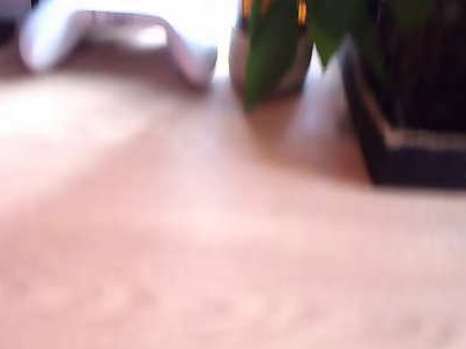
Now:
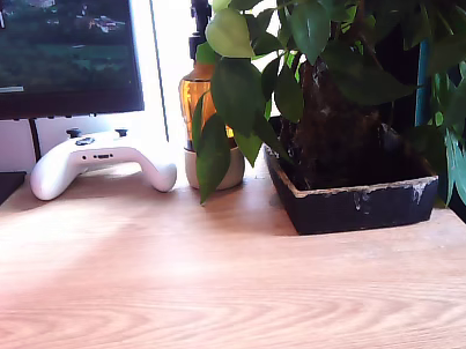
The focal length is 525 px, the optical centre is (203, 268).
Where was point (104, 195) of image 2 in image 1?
[115, 75]
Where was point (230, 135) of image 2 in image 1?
[302, 15]
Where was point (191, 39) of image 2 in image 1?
out of view
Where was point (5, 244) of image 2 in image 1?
out of view
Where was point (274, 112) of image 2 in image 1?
out of view
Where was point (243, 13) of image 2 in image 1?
out of view
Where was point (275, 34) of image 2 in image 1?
out of view
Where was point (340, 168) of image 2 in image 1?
[445, 93]
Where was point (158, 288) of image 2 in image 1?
[174, 248]
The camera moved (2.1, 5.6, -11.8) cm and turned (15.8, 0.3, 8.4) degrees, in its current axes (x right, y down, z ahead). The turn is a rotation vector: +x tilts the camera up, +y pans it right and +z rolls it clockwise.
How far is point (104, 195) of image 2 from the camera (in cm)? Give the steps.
Match in image 1: (115, 75)
Lens distortion: small
With the camera's turn undone = (115, 75) rotated by (-15.8, -0.3, -8.4) degrees = (102, 241)
Parallax in y = 241 − 195 = 46 px
Pixels from centre = 241 − 268 = -27 px
Depth = (focal length × move down − pixels from centre × move ahead) / parallax = (525 × 5.6 − (-27) × (-11.8)) / 46 = (2940 − 318.6) / 46 = 2621.4 / 46 = 57.0 cm
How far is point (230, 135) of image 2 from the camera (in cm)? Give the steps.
Match in image 1: (302, 15)
Lens distortion: small
With the camera's turn undone = (302, 15) rotated by (-15.8, -0.3, -8.4) degrees = (266, 166)
Parallax in x = 266 − 230 = 36 px
Pixels from centre = 266 − 203 = 63 px
Depth = (focal length × move right − pixels from centre × move ahead) / parallax = (525 × 2.1 − 63 × (-11.8)) / 36 = (1102.5 − (-743.4)) / 36 = 1845.9 / 36 = 51.3 cm
